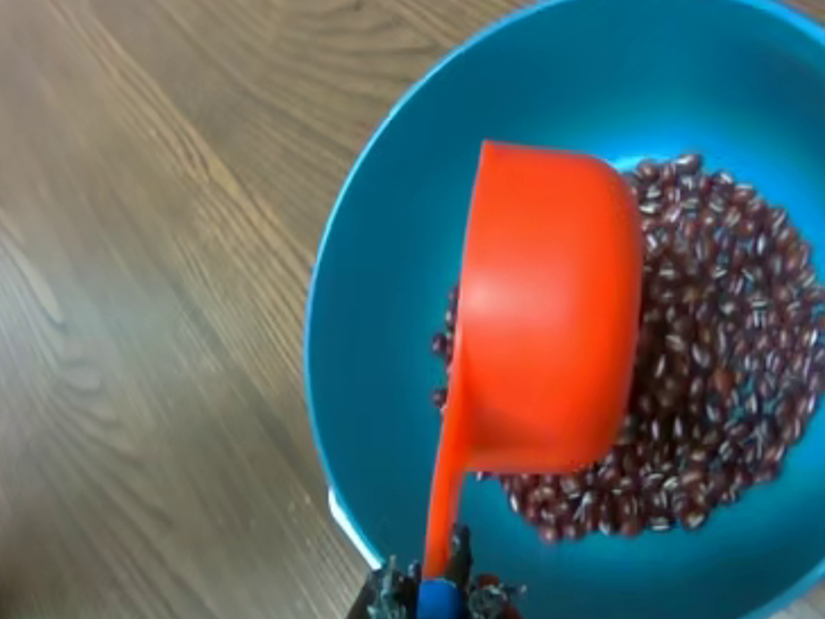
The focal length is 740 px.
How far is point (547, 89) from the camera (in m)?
0.225
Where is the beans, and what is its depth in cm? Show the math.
Location: (712, 368)
Edges: (619, 533), (761, 199)
Size in the image = sqrt((761 - 619)**2 + (533 - 199)**2) = 363 px
Physical size ~ 10.7 cm
Distance = focal length * physical size / size in the image = 740 * 10.7 / 363 = 21.8 cm
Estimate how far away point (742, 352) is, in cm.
21.0
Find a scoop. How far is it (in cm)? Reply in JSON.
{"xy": [542, 302], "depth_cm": 12.2}
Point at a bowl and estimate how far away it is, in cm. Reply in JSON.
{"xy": [397, 234], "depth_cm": 24.3}
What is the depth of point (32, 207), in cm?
55.2
